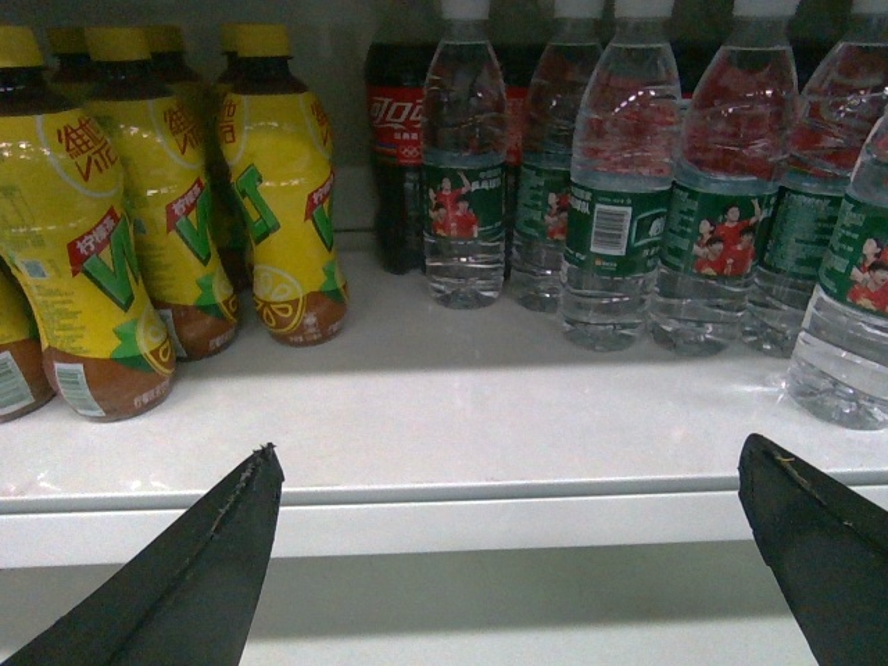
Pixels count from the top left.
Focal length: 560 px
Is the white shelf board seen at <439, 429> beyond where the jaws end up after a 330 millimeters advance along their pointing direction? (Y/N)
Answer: N
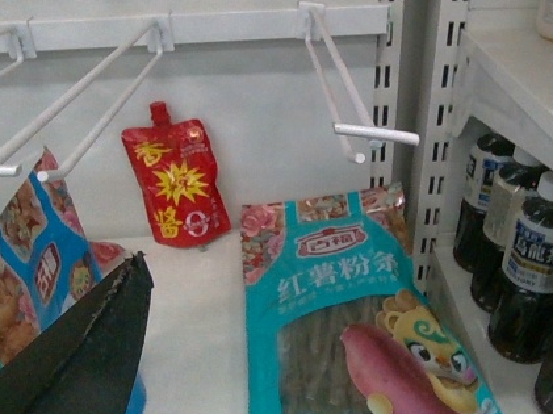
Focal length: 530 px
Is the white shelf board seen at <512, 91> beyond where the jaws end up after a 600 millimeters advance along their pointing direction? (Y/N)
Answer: N
